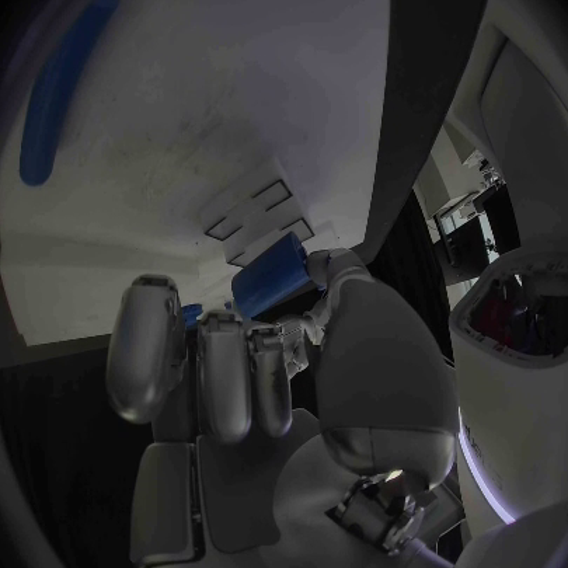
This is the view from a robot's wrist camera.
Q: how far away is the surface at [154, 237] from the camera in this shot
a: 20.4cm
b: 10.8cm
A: b
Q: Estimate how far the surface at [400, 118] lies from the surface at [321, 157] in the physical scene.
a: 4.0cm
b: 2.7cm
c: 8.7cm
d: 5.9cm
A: d
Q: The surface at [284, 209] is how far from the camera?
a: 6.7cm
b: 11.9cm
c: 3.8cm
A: b
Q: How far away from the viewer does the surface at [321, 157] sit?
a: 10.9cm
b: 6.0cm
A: a
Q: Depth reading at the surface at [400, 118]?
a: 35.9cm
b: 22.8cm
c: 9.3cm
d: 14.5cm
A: c
